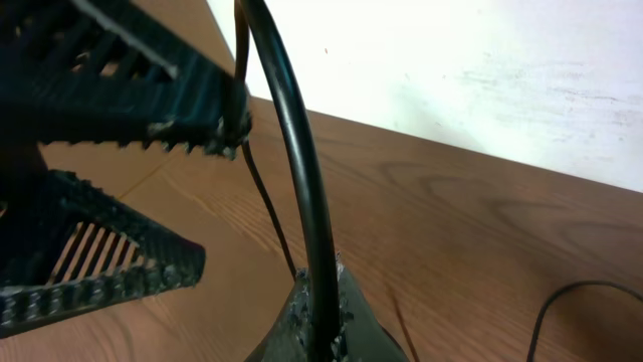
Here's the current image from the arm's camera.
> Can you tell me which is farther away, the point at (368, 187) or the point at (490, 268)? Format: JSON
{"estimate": "point at (368, 187)"}
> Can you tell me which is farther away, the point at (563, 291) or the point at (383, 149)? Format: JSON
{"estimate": "point at (383, 149)"}
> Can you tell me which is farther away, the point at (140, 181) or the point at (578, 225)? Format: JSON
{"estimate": "point at (140, 181)"}
